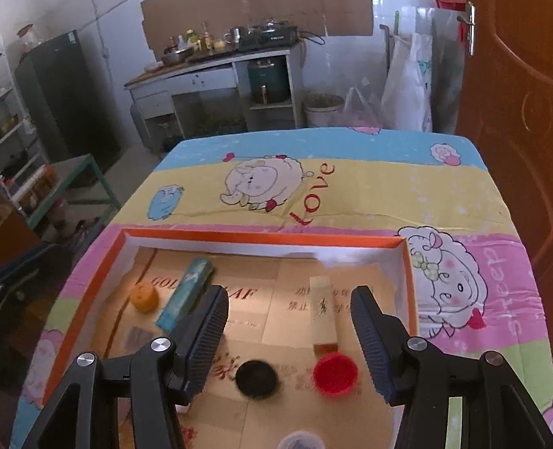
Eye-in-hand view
Operator: What is the Euclidean distance between the orange-rimmed cardboard tray at x=253, y=237 and the black cap at x=258, y=378? Use a full sentence.
Robot: The distance separating the orange-rimmed cardboard tray at x=253, y=237 and the black cap at x=258, y=378 is roughly 4.7 in.
Operator: What is the Euclidean distance between the green bench at x=88, y=164 and the kitchen counter at x=217, y=65? Use a full sentence.
Robot: The distance separating the green bench at x=88, y=164 and the kitchen counter at x=217, y=65 is roughly 37.3 in.
Operator: What is the Euclidean distance between the teal lighter at x=184, y=291 and the orange ball at x=144, y=297? Use a full sentence.
Robot: The distance separating the teal lighter at x=184, y=291 and the orange ball at x=144, y=297 is roughly 1.7 in.
